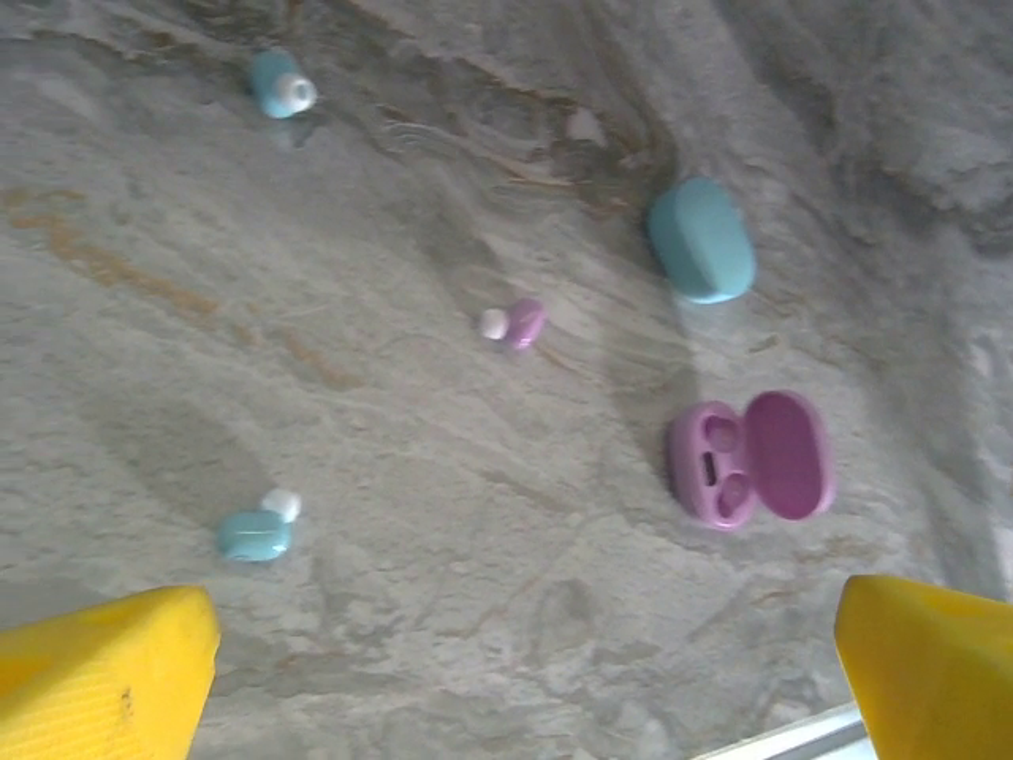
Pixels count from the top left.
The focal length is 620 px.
The blue earbud stays put; if you carried the closed blue oval case near (700, 239) there, would you move it right or left across the image?
1. left
2. right
1
Which direction in the image, down or up, should the closed blue oval case near (700, 239) be moved toward the blue earbud?
1. up
2. down
1
Looking at the gripper camera image, is the closed blue oval case near (700, 239) wider than 0.08 m?
1. Yes
2. No
2
